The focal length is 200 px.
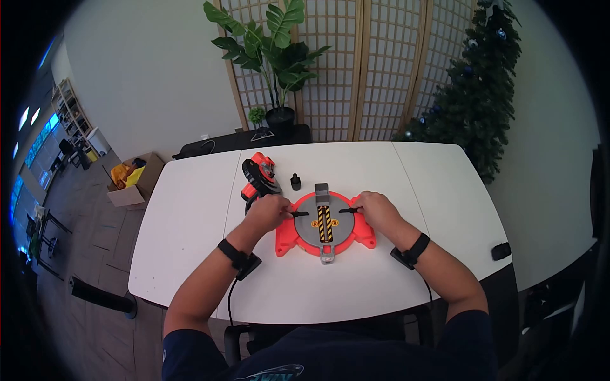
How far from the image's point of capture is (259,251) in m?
0.49

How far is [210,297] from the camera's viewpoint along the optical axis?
283 mm

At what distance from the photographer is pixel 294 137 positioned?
1.23 metres

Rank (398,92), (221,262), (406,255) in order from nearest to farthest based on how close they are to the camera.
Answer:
(221,262) < (406,255) < (398,92)

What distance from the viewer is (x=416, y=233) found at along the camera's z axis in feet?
1.16

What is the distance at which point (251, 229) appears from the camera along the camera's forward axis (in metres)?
0.37

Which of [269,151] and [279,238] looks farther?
[269,151]

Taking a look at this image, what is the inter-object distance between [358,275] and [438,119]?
3.027 feet

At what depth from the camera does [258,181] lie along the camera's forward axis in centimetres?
49.4

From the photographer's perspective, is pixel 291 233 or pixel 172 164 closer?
pixel 291 233

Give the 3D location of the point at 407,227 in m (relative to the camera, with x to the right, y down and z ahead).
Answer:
(0.203, 0.070, 0.363)

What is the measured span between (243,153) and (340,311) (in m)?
0.62

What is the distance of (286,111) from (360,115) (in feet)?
1.71

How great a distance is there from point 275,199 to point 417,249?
320 millimetres

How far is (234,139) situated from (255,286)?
1.13 metres

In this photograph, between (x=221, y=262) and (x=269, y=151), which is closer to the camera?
(x=221, y=262)

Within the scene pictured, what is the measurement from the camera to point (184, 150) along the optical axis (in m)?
1.20

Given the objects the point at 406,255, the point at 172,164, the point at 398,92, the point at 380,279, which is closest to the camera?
the point at 406,255

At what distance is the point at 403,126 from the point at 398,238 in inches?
48.23

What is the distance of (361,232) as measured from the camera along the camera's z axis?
47.0 cm

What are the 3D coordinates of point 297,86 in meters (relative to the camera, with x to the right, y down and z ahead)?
(-0.066, -0.629, 1.022)

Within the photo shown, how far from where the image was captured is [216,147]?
1.22 metres

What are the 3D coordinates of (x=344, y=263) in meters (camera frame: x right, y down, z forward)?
(0.088, 0.175, 0.464)
